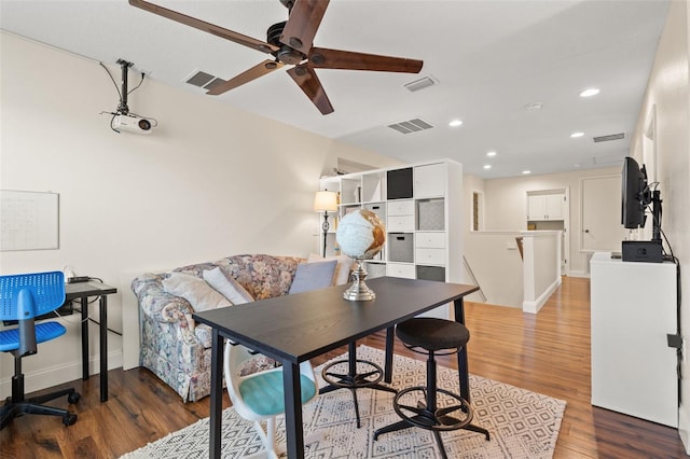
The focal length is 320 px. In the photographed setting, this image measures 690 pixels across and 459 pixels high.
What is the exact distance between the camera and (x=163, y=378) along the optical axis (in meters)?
2.47

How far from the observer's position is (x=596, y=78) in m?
3.01

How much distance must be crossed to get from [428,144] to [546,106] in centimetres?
188

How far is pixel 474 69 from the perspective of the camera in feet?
9.32

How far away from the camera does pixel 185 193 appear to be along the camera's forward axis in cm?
326

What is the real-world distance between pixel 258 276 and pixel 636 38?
12.4 ft

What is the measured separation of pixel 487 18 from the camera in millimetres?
2152

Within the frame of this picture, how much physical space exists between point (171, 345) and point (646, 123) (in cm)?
472

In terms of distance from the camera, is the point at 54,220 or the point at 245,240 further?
the point at 245,240

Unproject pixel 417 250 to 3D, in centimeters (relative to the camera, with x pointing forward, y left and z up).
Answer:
(382, -87, -25)

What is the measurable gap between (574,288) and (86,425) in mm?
7370

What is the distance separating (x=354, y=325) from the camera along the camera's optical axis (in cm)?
123

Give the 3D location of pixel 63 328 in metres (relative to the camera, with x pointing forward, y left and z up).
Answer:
(2.10, 1.85, -0.65)

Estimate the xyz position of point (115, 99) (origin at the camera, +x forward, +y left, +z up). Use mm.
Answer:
(2787, 1997, 1133)

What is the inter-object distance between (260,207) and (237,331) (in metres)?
2.92

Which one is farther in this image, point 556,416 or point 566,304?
point 566,304

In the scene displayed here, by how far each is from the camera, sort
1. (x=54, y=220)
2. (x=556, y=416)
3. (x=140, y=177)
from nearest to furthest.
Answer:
(x=556, y=416), (x=54, y=220), (x=140, y=177)

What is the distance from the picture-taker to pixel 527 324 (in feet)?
12.8

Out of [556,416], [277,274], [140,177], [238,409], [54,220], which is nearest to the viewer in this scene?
[238,409]

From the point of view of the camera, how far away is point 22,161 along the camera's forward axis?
7.68ft

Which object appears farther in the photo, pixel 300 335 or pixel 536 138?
pixel 536 138

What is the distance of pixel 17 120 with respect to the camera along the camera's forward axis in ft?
7.62

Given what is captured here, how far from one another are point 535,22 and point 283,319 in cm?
253
